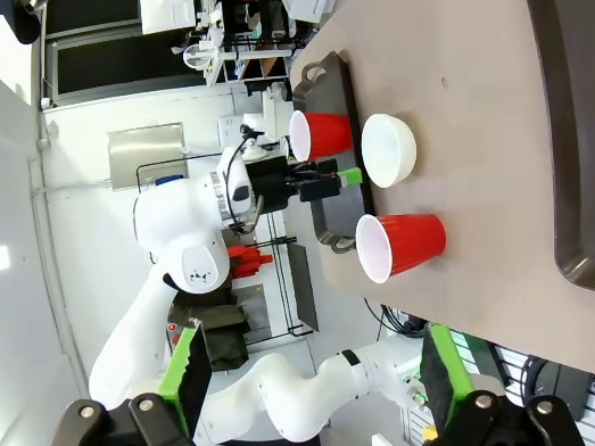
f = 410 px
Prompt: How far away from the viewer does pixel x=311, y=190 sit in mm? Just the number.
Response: 601

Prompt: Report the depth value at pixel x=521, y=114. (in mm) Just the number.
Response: 397

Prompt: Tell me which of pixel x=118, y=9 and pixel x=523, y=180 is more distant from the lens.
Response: pixel x=118, y=9

